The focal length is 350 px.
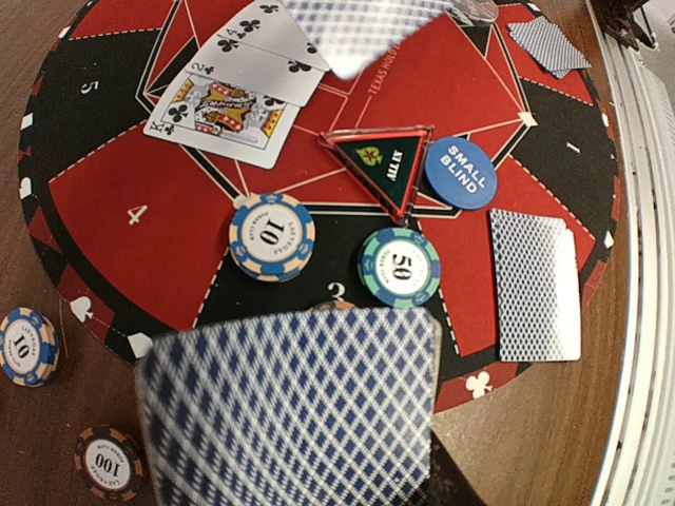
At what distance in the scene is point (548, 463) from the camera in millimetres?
169

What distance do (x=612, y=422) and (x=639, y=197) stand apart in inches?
7.45

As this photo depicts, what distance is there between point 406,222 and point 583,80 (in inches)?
10.15

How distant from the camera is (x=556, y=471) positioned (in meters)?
0.168

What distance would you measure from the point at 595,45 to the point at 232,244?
43.7cm

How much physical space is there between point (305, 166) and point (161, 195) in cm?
8.0

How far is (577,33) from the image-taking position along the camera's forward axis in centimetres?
28.6

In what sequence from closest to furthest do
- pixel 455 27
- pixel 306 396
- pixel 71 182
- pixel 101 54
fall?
1. pixel 306 396
2. pixel 71 182
3. pixel 101 54
4. pixel 455 27

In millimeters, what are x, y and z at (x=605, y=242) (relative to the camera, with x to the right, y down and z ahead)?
(187, -15, 211)

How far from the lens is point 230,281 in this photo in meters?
0.165

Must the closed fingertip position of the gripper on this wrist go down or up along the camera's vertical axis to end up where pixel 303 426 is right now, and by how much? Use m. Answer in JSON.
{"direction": "up", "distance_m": 0.027}

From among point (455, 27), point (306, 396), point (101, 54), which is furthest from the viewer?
point (455, 27)

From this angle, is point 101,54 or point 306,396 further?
point 101,54

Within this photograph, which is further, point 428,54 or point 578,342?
point 428,54

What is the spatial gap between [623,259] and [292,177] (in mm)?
244

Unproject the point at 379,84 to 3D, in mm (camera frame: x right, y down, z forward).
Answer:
(20, -115, 208)

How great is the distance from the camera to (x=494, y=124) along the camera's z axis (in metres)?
0.216

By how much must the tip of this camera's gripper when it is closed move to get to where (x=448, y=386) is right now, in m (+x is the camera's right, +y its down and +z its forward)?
(0.051, 0.010, 0.076)

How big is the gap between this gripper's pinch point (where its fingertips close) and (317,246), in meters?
0.105

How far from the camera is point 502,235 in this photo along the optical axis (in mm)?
193

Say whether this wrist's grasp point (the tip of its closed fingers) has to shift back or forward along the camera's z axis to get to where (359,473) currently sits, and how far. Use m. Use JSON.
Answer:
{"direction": "back", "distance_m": 0.036}

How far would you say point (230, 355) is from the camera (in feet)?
0.150

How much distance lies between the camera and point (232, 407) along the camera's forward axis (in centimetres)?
4.5

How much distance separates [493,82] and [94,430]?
1.090ft

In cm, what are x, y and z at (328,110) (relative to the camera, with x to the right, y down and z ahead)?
(-1.1, -9.1, 19.7)

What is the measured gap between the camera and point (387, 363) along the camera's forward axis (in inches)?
2.50

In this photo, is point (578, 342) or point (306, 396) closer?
point (306, 396)
